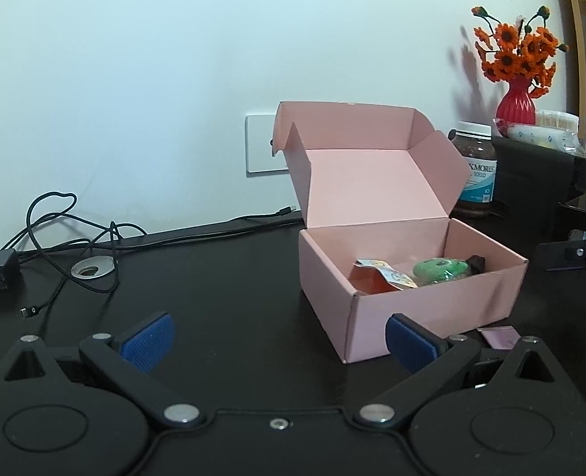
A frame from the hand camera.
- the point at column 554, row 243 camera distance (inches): 7.5
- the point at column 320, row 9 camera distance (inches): 19.0
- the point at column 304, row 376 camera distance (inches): 8.3
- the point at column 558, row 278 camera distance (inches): 12.8
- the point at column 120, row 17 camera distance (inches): 13.7
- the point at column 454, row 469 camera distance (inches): 1.6
